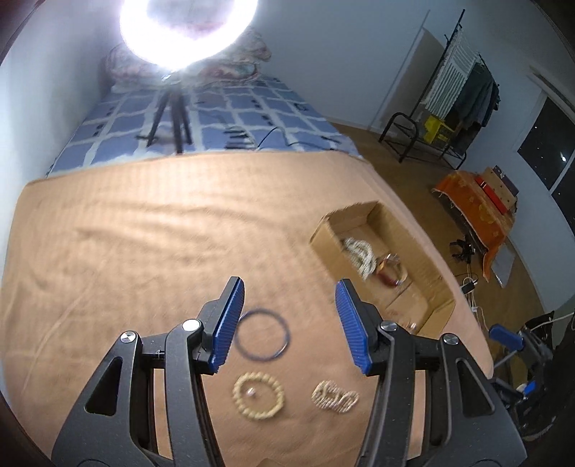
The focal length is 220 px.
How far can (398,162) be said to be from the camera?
1.701 meters

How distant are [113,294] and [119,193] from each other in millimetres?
197

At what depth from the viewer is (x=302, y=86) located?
145.7cm

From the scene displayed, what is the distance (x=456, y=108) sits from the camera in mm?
1510

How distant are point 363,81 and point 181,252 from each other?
1993 millimetres

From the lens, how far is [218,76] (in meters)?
0.796

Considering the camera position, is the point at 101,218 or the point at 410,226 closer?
the point at 101,218

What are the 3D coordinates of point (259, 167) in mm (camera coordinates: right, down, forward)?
(-63, -131, 476)

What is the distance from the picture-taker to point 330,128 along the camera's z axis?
0.828 m

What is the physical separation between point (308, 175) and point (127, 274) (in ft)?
1.400

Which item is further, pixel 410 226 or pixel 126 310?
pixel 410 226

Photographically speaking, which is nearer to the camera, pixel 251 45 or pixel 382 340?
pixel 382 340

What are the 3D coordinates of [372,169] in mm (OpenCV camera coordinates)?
(281, -191, 680)

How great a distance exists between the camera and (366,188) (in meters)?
0.559

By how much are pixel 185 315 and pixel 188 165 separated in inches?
11.94

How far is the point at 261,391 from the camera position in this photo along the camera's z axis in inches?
8.17

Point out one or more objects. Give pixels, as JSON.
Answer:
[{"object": "cream beaded bracelet", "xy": [258, 396]}]

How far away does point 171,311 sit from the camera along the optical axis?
239 mm
